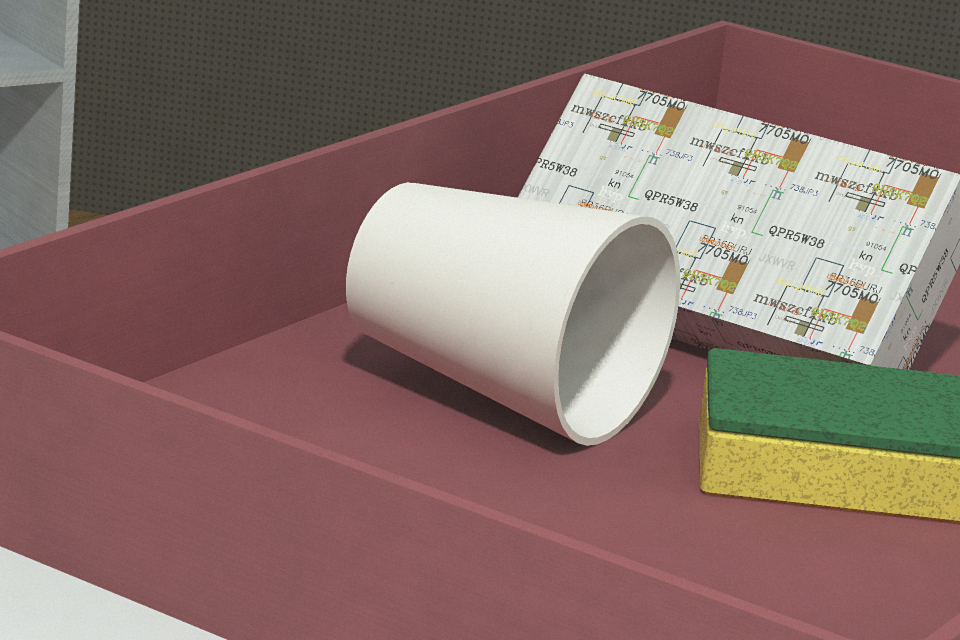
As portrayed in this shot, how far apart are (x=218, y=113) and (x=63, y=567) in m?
3.210

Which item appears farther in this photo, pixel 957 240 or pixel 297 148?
pixel 297 148

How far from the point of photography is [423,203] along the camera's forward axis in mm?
1149

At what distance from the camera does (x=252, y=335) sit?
1208mm

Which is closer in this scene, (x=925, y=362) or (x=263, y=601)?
(x=263, y=601)

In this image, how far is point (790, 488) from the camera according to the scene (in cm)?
109.7

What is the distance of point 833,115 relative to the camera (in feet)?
4.804

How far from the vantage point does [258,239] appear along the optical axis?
1193 mm

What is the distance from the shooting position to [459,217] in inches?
44.67

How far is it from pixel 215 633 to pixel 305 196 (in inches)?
11.58

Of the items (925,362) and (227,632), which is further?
(925,362)

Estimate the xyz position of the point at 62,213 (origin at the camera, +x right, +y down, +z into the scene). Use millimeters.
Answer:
(-349, -89, 2462)

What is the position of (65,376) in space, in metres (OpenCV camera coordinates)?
(-0.137, 0.019, 0.972)

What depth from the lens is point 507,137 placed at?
1.336m

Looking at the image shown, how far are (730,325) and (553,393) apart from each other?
0.137 meters

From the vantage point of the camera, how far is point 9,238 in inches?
99.99

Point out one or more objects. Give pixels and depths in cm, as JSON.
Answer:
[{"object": "box", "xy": [765, 223], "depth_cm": 122.2}]

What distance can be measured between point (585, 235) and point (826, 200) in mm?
154
